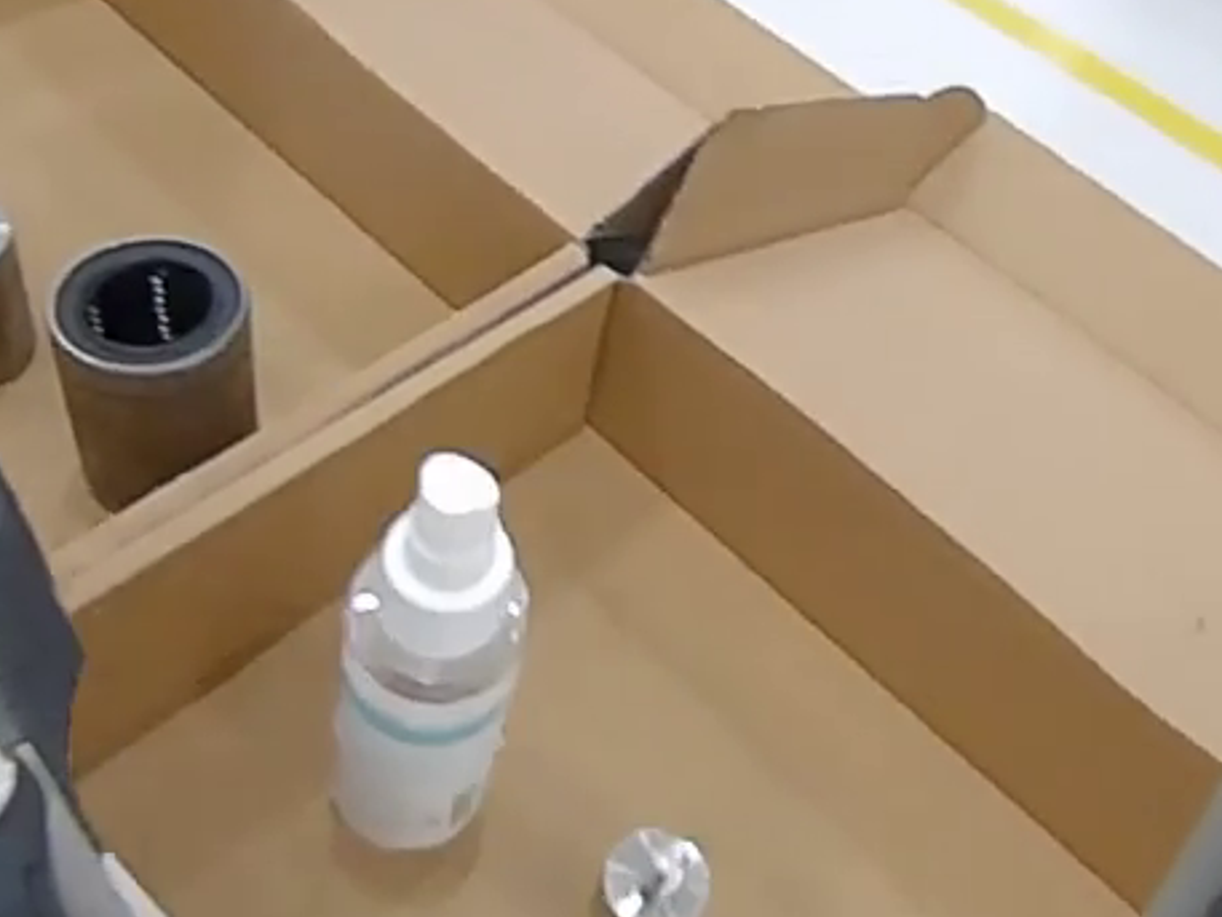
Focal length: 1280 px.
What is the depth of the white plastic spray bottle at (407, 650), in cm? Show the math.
Real size ≈ 3.8 cm
Endpoints: (342, 644), (522, 662)
Size in the image = √((522 − 342)² + (662 − 644)²) = 181 px
Depth = focal length × real size ÷ size in the image = 1280 × 3.8 ÷ 181 = 26.9 cm
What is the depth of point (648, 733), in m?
0.364
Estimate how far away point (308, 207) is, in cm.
47.1
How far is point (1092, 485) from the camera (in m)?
0.415
